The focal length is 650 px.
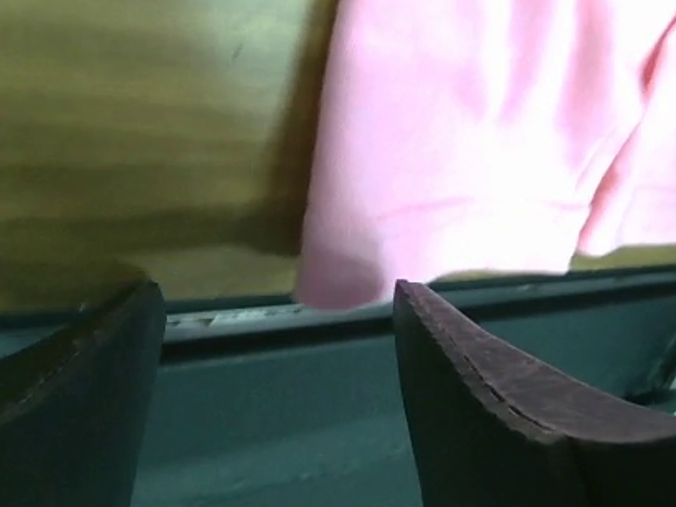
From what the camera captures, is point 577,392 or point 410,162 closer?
point 577,392

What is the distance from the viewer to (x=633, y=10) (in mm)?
172

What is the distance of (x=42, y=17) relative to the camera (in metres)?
0.100

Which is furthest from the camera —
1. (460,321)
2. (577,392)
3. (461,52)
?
(461,52)

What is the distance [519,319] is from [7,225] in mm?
180

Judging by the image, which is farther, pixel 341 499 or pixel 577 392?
pixel 341 499

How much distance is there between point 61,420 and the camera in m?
0.086

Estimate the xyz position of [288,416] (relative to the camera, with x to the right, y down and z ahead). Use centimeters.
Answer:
(-1.5, 5.0, 19.9)

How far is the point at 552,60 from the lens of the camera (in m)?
0.166

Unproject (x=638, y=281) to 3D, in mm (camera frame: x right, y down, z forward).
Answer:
(129, 12, 285)

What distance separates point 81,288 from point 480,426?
9.3 cm

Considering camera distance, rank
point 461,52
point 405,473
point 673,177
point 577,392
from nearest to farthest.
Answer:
point 577,392, point 461,52, point 673,177, point 405,473

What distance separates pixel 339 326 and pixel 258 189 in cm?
6.4

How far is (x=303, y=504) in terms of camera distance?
238 mm

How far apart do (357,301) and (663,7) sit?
0.380 feet

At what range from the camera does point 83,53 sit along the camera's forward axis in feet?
0.350

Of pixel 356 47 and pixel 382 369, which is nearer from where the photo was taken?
pixel 356 47

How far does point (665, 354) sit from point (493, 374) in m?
0.291

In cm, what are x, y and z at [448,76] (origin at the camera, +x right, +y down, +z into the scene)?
(2.6, -4.1, 15.0)

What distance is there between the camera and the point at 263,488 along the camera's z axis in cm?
21.7

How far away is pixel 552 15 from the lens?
15.7 cm

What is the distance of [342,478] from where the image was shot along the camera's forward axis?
9.51 inches

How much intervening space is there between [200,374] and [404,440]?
4.27 inches
